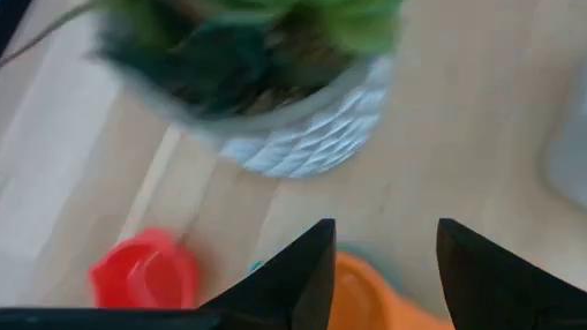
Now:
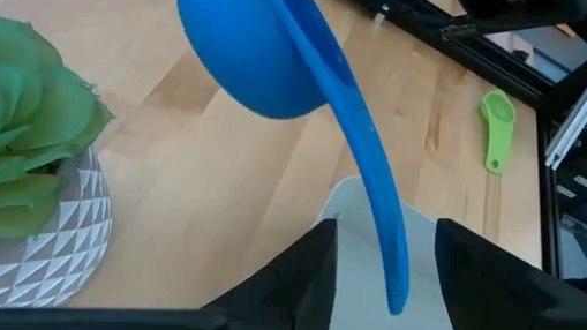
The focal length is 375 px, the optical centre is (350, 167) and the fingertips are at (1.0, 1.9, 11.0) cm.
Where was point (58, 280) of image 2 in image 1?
[324, 155]
